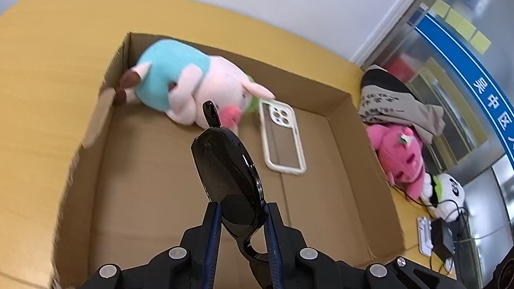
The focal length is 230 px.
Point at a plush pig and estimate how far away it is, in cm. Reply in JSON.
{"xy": [174, 78], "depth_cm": 26.7}
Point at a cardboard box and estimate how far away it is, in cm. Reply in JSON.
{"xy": [134, 192], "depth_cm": 25.0}
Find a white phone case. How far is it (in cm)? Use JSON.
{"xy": [281, 139], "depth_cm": 40.1}
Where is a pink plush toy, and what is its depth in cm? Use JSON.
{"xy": [398, 148], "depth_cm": 46.0}
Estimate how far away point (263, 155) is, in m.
0.364
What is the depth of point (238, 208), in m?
0.117
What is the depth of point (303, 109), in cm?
48.6
